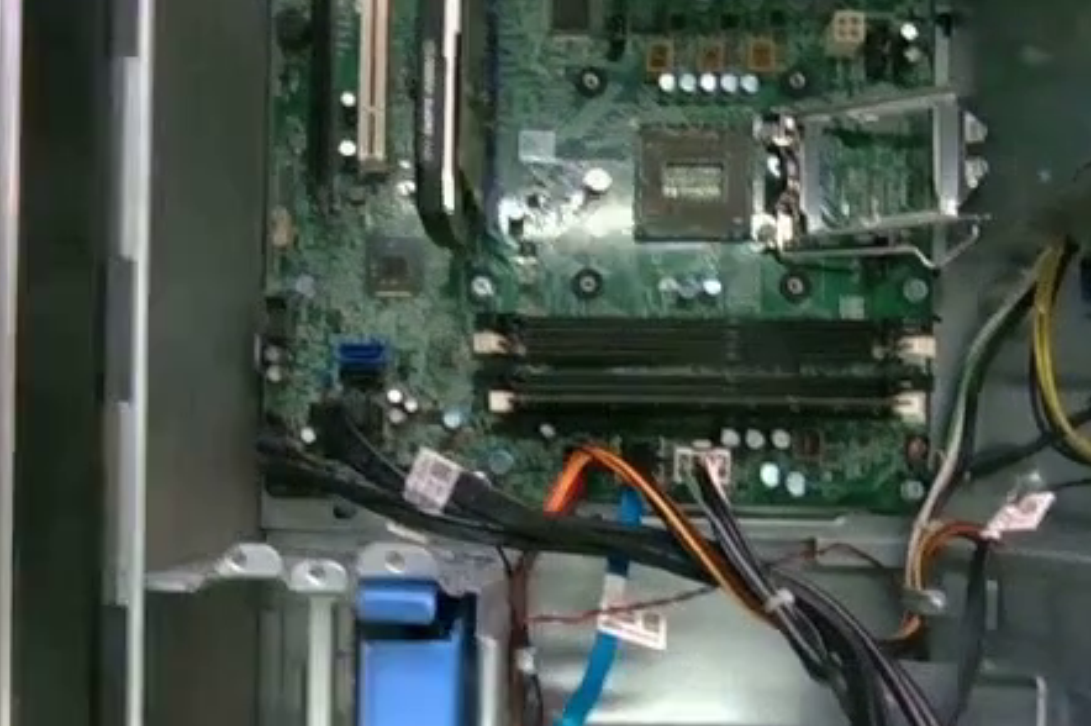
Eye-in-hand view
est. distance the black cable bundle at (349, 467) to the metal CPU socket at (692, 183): 16.4cm
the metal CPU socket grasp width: 4.1cm
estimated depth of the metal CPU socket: 35.8cm
